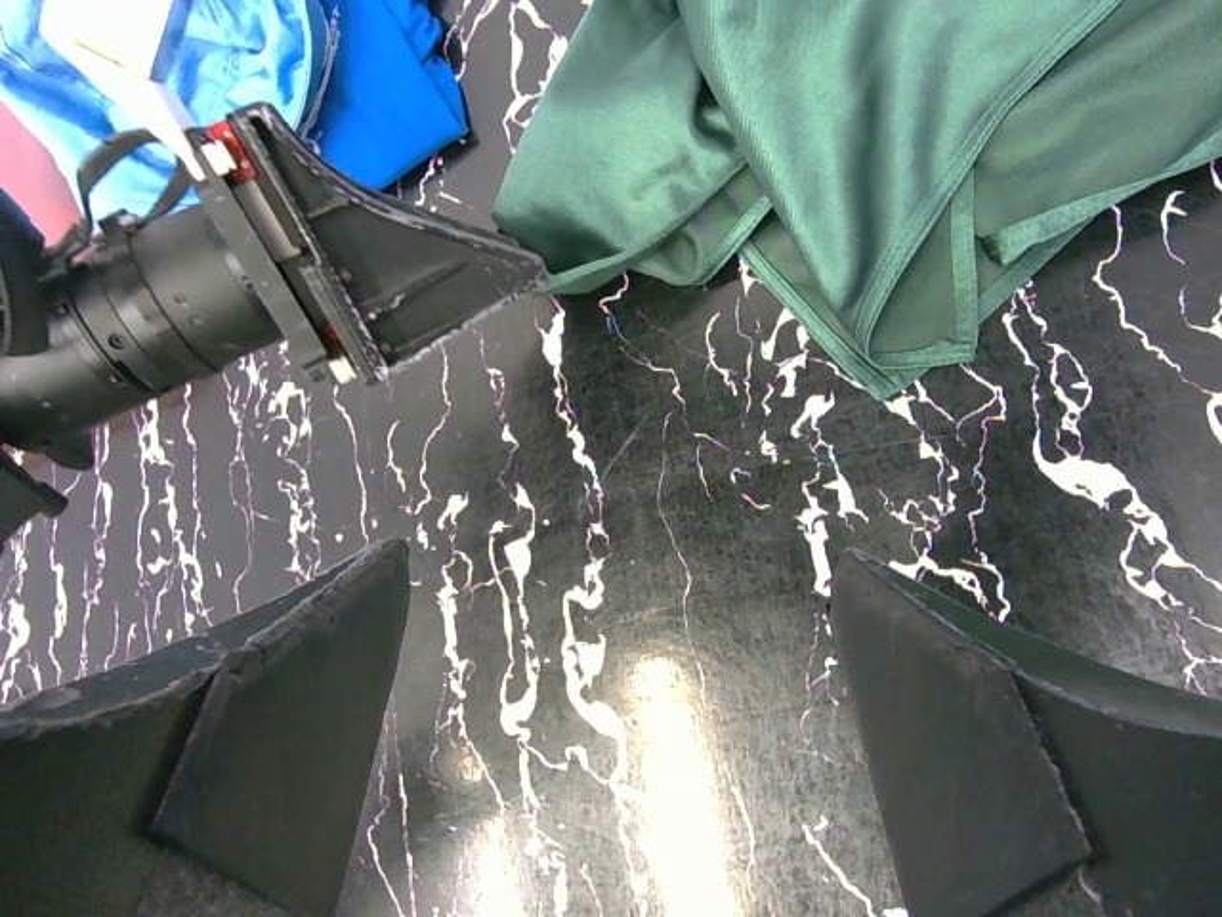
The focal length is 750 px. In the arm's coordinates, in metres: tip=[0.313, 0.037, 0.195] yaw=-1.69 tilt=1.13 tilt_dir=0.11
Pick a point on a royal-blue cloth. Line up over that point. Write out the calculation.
Royal-blue cloth: pixel (354, 71)
Going straight down, the gripper lands at: (809, 591)
Error right in the image ~ -0.230 m
Error up in the image ~ 0.299 m
Image right, in the arm's axes = (cos(yaw), sin(yaw)) = (cos(-1.69), sin(-1.69)) = (-0.119, -0.993)
Image up, in the arm's axes = (-sin(yaw), cos(yaw)) = (0.993, -0.119)
Move = error right * image right + error up * image up = -0.230 * (-0.119, -0.993) + 0.299 * (0.993, -0.119) = (0.324, 0.193) m
Goal = tip + move = (0.313, 0.037) + (0.324, 0.193) = (0.637, 0.230) m
Length of the move = sqrt(0.324**2 + 0.193**2) = 0.377 m
Lined up to begin with (within 0.02 m)? 0.377 >= 0.02, so no
